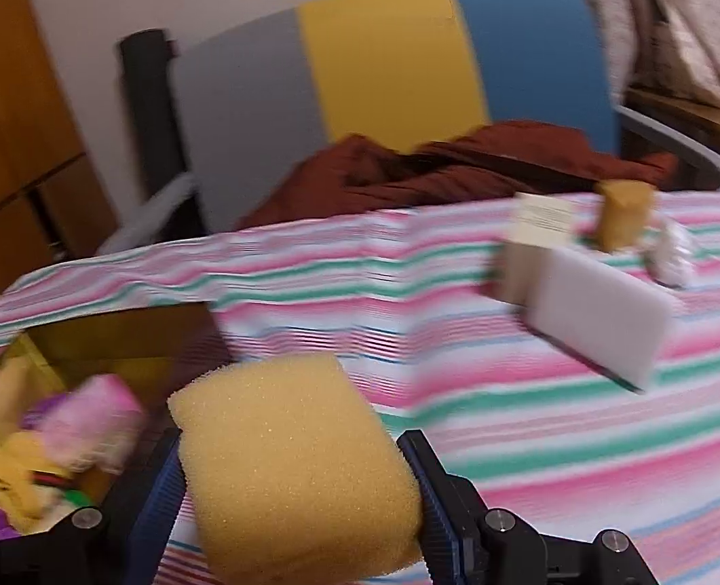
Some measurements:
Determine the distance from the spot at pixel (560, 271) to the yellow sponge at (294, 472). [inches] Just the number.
8.5

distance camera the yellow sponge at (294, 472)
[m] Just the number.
0.092

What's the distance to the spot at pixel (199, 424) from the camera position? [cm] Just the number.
10.2

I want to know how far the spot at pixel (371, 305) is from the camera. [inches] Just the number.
12.8

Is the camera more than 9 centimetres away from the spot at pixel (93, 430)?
Yep

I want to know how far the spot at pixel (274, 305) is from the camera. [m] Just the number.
0.347

